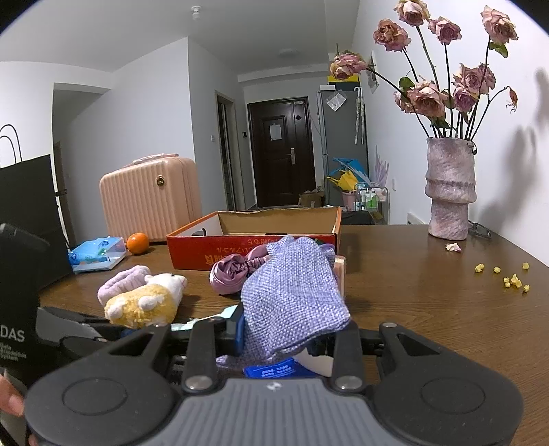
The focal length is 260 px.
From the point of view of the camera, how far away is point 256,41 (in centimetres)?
267.9

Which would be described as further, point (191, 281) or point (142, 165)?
point (142, 165)

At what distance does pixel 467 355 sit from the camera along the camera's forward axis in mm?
197

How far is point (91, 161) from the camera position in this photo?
9.807 feet

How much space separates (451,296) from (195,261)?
1.474 ft

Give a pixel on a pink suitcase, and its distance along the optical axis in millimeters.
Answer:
(151, 199), 636 millimeters

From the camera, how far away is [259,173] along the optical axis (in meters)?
4.92

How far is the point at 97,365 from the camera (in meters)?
0.05

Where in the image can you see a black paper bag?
[27, 213]

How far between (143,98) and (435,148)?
340.8cm

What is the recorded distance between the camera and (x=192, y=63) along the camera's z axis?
2.45 meters

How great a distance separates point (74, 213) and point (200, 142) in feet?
8.89

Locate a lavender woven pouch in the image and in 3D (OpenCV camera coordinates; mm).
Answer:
(292, 295), at (7, 21, 109)

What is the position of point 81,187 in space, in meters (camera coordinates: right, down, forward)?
(-3.164, -0.977, 3.190)

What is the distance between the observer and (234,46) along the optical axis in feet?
9.08

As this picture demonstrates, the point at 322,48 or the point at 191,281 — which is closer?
the point at 191,281

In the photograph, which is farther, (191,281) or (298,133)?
(298,133)

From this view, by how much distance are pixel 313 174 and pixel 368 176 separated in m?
2.02

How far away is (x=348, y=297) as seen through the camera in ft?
1.14

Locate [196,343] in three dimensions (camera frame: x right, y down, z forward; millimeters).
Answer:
(-26, 31, 77)
